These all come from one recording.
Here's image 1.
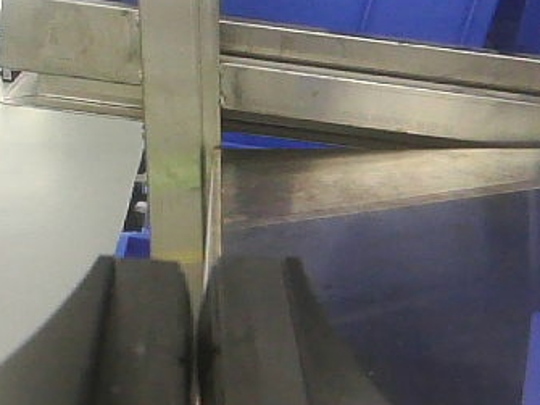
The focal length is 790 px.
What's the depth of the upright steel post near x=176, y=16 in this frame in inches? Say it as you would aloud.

Twenty-four inches.

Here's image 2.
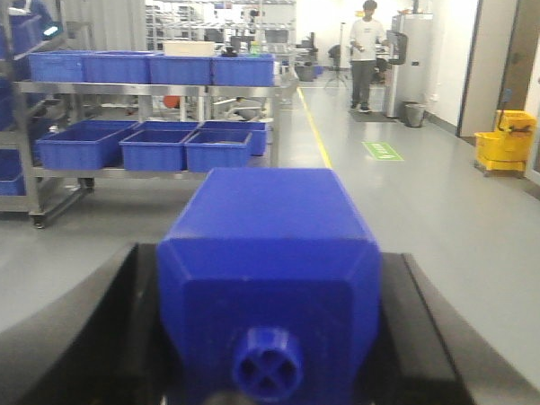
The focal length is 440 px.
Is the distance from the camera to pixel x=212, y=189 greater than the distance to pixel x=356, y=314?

Yep.

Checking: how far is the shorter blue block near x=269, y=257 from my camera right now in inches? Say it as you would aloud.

Three inches.

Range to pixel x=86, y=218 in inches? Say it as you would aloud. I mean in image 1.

Eighty-seven inches.

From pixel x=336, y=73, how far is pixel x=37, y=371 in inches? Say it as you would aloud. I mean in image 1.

Twenty-three inches.

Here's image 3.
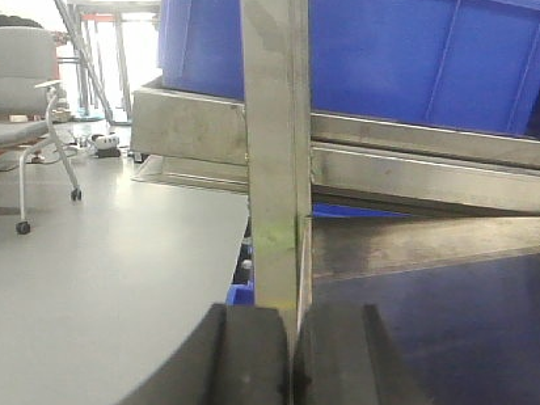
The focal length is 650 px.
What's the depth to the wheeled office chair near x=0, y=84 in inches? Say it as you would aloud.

One hundred thirteen inches.

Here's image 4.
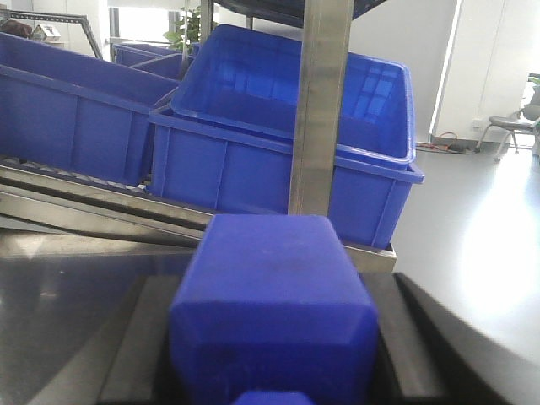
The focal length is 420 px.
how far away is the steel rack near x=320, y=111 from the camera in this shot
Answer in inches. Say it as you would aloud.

Twenty-four inches.

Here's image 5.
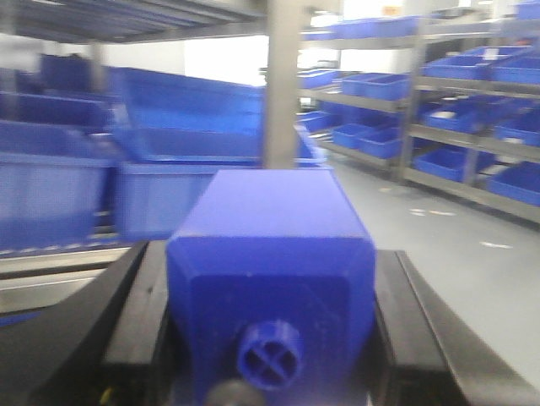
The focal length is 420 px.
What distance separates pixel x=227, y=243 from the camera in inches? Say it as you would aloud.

Three inches.

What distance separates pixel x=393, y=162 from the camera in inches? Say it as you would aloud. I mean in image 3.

Twenty-five inches.

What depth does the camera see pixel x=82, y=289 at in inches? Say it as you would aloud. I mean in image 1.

Four inches.

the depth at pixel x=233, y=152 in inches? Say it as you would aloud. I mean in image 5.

Thirty-nine inches.

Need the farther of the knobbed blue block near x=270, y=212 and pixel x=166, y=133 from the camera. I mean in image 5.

Pixel x=166, y=133.

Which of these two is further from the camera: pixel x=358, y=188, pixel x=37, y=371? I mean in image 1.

Pixel x=358, y=188.

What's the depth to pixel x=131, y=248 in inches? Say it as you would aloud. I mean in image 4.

Twenty-seven inches.

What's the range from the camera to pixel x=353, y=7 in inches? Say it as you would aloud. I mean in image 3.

Twenty-seven inches.

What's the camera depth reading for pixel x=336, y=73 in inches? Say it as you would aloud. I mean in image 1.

Twenty-six inches.

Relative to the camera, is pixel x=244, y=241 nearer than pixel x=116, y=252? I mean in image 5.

Yep.

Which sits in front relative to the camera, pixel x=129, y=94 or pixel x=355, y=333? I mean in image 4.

Pixel x=355, y=333.

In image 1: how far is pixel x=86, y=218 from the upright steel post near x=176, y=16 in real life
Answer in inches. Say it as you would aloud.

Sixty-six inches.

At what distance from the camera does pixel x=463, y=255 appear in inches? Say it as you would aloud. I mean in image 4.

Ninety-one inches.

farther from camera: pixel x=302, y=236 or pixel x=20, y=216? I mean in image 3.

Pixel x=20, y=216.

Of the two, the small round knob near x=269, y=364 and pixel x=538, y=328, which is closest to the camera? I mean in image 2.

The small round knob near x=269, y=364.

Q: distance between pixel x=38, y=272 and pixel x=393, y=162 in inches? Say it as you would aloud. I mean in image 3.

Seventy-four inches.

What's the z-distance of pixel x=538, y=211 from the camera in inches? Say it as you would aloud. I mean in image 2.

One hundred seventeen inches.

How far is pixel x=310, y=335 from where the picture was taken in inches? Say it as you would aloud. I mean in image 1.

Four inches.

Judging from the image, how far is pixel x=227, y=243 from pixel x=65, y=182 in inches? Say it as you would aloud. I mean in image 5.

Thirty inches.

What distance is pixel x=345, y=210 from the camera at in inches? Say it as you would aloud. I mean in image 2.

Four inches.

